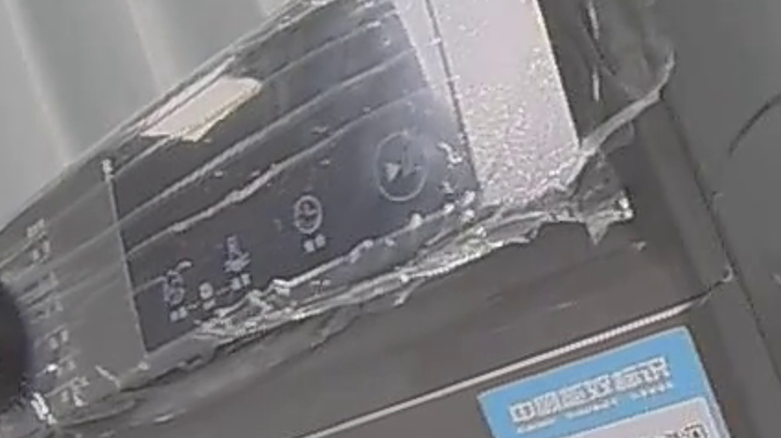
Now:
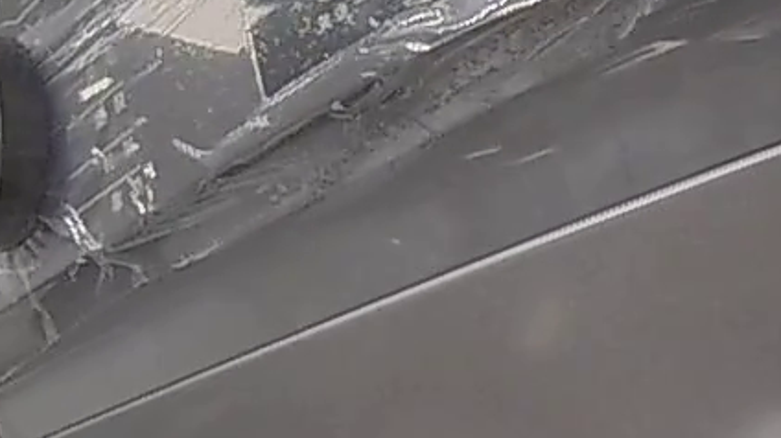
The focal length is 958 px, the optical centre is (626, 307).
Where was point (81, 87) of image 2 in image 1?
[41, 320]
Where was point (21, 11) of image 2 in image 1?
[0, 261]
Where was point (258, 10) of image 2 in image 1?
[141, 299]
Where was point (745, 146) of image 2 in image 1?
[387, 403]
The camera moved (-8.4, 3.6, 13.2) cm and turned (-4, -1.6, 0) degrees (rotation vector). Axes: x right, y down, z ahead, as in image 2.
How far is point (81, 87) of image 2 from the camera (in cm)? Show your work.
Same point in image 1: (41, 320)
Lens distortion: too large to triangulate
Estimated depth ≈ 21.8 cm
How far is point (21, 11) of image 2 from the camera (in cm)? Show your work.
Same point in image 1: (0, 261)
Lens distortion: too large to triangulate
Estimated depth ≈ 23.1 cm
